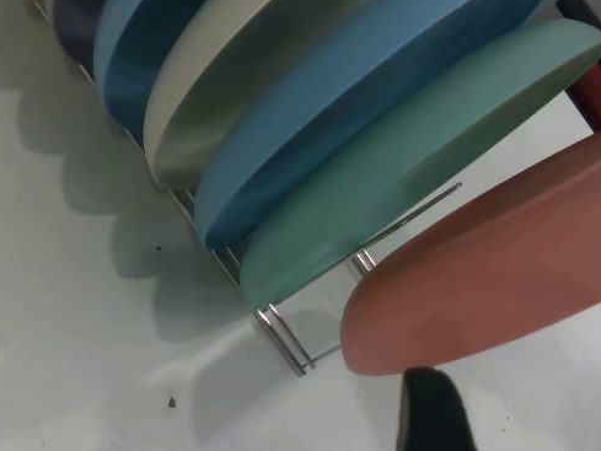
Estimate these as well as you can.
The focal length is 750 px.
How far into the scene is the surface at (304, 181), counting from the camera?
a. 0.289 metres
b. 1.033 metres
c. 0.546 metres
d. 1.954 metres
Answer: a
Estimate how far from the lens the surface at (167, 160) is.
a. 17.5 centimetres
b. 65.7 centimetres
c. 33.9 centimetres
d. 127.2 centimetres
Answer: c
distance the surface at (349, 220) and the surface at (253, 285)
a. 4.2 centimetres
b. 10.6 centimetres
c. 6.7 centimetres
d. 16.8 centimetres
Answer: c
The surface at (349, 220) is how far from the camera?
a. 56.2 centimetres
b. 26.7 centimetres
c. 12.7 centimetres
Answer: b
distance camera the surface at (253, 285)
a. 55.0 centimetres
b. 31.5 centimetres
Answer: b
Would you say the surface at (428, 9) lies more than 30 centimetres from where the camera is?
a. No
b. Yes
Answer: a
